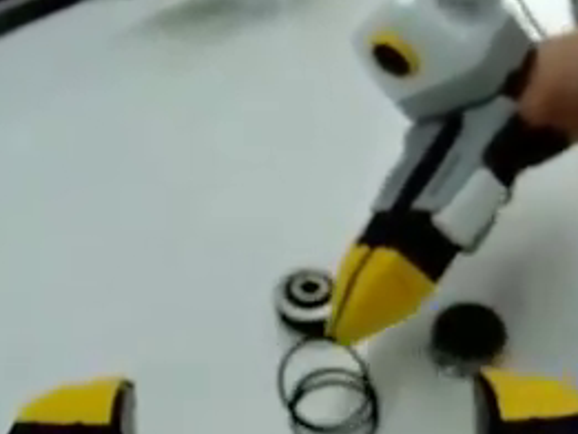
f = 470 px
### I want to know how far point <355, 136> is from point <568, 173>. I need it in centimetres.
20.2 centimetres

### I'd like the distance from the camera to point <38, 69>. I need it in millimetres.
685 millimetres

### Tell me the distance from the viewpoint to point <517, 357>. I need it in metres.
0.240 metres

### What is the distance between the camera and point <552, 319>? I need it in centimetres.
25.6 centimetres

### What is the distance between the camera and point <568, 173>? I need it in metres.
0.366 metres

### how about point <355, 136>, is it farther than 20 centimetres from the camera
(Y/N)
Y

